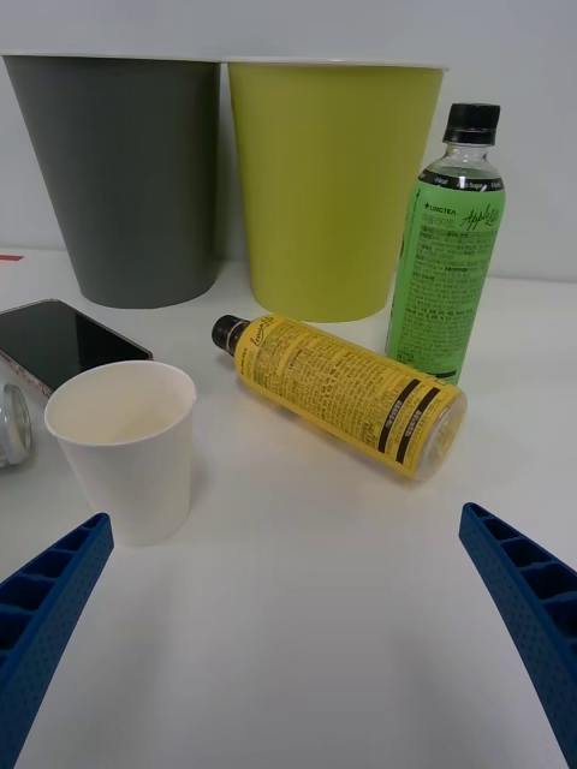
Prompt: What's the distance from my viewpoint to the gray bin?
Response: 42.6 centimetres.

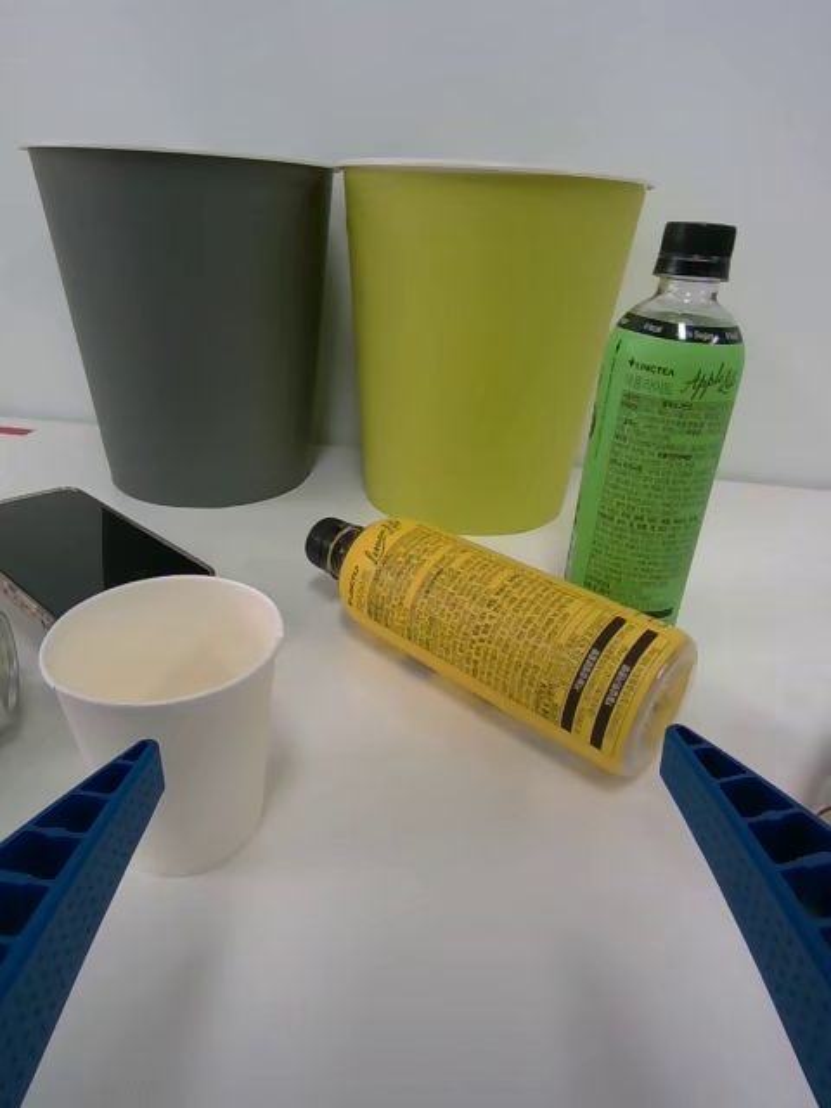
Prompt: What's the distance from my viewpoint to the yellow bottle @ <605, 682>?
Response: 25.4 centimetres.

